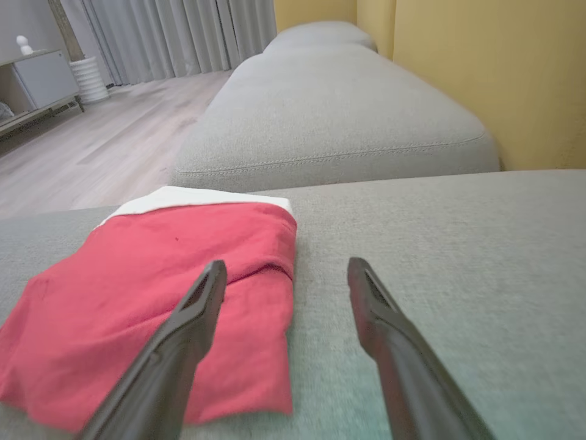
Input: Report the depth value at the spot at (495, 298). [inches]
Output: I'd estimate 6.9 inches.
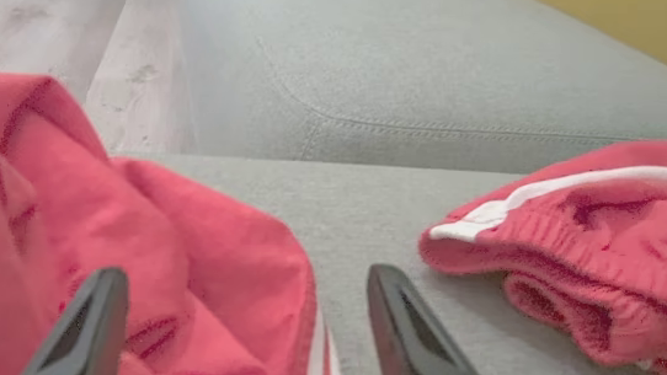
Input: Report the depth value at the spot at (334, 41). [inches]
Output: I'd estimate 24.7 inches.
